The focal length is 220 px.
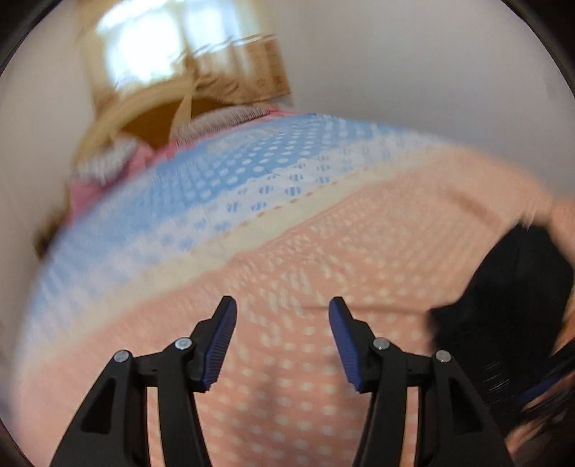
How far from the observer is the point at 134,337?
22.4 centimetres

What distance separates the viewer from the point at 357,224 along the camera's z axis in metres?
0.29

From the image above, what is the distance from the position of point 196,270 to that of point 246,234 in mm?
93

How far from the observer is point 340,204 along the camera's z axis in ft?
1.12

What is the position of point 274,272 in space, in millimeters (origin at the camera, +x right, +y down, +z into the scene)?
(-8, 32, 261)

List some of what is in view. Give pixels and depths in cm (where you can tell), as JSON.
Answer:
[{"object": "pants", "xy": [503, 295]}, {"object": "dotted bedspread", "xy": [295, 273], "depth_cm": 25.1}]

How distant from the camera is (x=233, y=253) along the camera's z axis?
1.011ft

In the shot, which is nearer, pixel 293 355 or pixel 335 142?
pixel 293 355

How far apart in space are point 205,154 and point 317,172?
0.54 m

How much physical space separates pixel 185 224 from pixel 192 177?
27.5 centimetres

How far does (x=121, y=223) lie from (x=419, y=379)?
666 mm

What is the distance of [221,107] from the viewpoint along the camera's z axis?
52.02 inches

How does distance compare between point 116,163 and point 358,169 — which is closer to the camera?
point 358,169

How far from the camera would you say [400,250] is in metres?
0.23

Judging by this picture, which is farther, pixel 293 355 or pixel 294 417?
pixel 293 355

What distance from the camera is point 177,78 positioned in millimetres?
1060

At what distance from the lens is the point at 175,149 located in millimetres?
1044

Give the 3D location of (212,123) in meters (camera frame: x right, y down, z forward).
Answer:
(-0.429, -0.758, 1.169)
